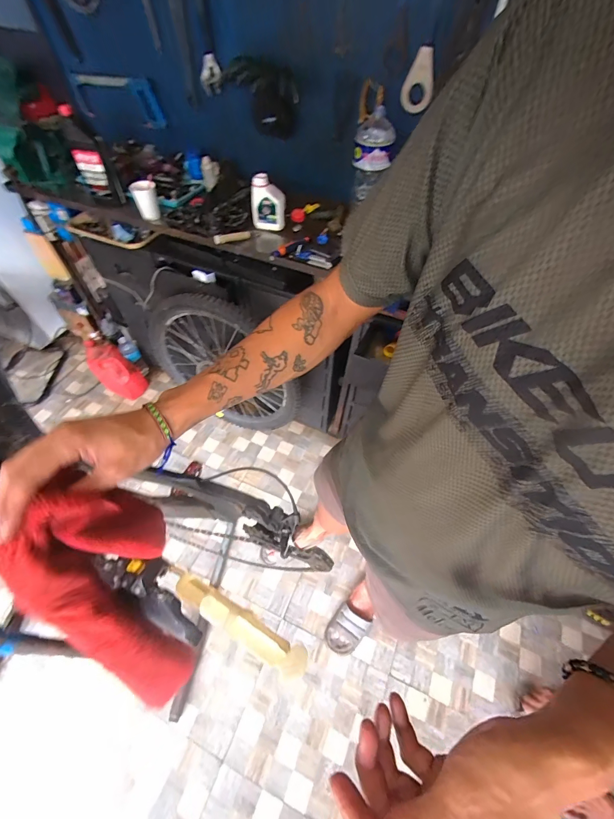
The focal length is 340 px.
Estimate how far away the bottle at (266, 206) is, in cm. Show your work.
Opposite edges: (265, 172), (265, 231)
True span ≈ 18.5 cm
Span in pixels = 231 − 172 = 59 px
Distance from the camera = focal length × true span ÷ span in pixels = 340 × 18.5 ÷ 59 = 106.6 cm
